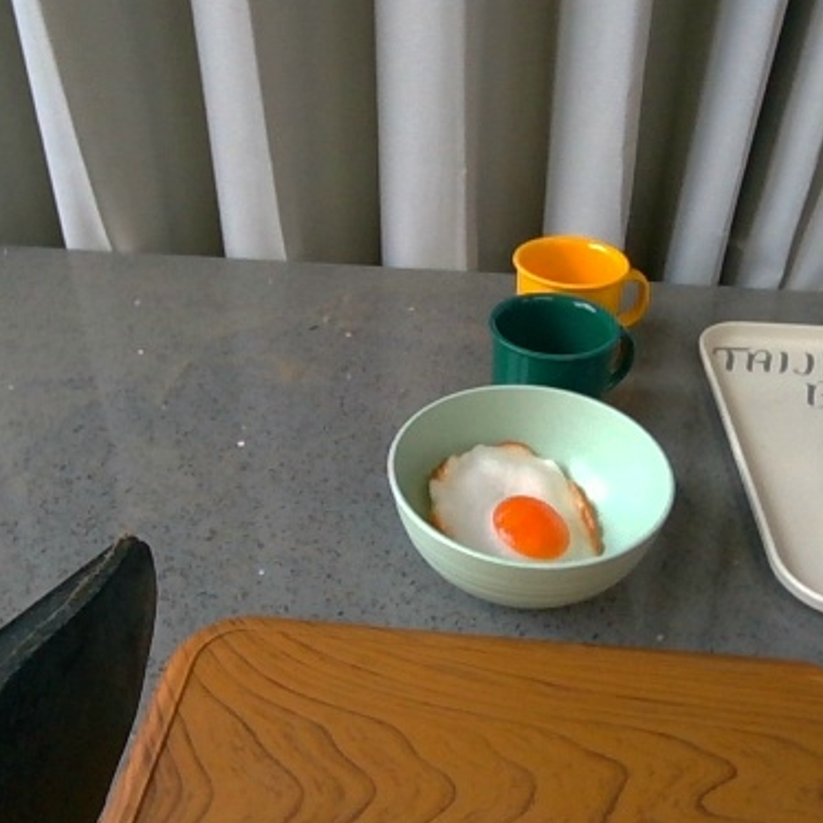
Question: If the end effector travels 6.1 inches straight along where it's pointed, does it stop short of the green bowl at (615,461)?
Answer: Yes.

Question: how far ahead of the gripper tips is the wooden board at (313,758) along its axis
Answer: 5.2 inches.

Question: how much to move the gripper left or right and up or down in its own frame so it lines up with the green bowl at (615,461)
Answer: 3.5 inches to the right, 7.2 inches down.

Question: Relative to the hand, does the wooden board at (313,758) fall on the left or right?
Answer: Left.

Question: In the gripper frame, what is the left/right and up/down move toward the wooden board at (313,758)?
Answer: 1.9 inches to the left, 8.2 inches down.

